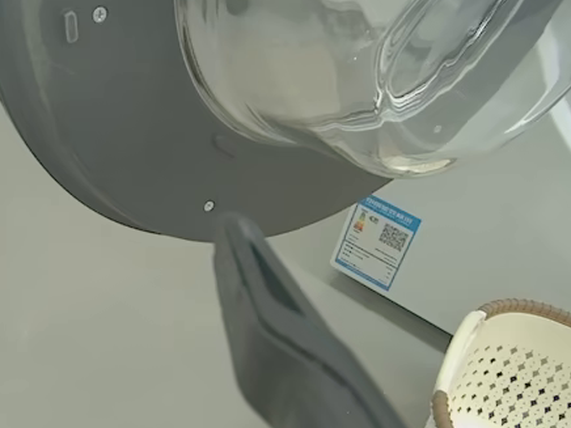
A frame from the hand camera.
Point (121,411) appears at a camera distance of 63.8 centimetres.
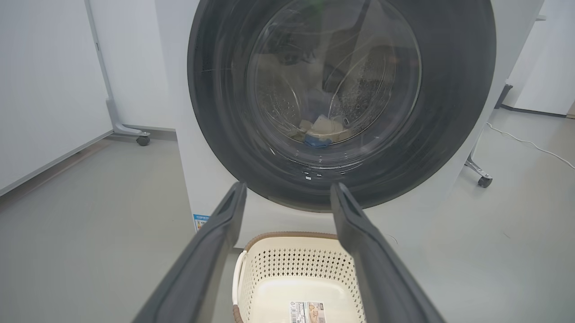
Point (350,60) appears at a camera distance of 41.5 centimetres.
